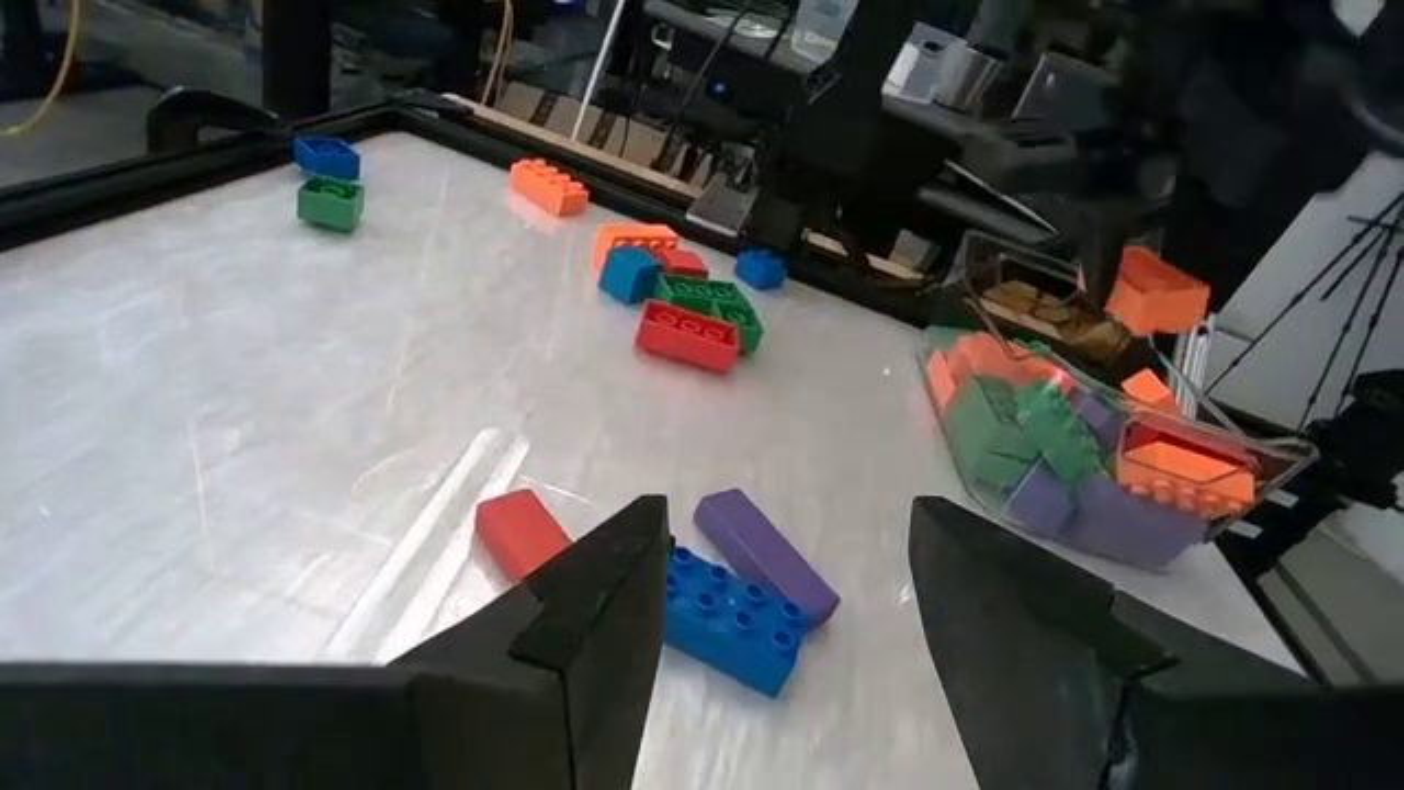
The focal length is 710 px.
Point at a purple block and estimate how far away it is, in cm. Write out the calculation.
Pixel: (764, 551)
Opposite edges: (704, 497), (827, 620)
Span in the image = sqrt((827 - 704)^2 + (620 - 497)^2) = 174 px
Physical span ≈ 7.8 cm
Depth = focal length * physical span / span in the image = 710 * 7.8 / 174 = 31.8 cm
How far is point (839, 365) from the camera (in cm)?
53.7
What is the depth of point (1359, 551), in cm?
263.6
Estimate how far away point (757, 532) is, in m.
0.327
